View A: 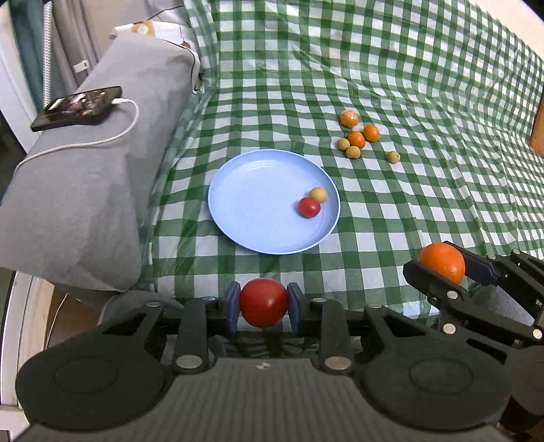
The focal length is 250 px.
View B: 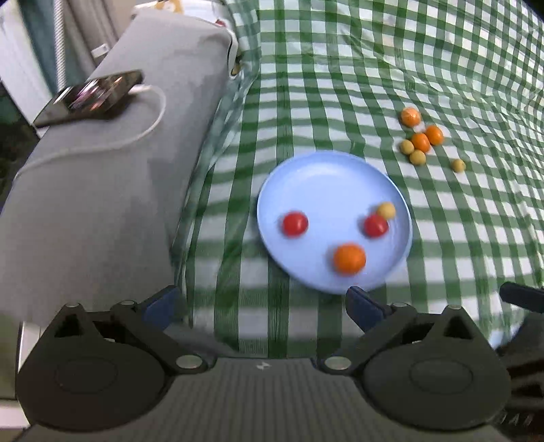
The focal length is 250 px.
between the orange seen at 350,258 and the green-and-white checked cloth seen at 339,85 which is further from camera the green-and-white checked cloth
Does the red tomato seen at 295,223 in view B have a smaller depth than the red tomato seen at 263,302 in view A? no
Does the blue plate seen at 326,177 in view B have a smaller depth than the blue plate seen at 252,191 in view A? yes
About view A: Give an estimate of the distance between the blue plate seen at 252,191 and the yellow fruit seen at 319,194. approx. 10.4 cm
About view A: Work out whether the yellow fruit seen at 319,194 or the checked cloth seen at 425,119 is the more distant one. the checked cloth
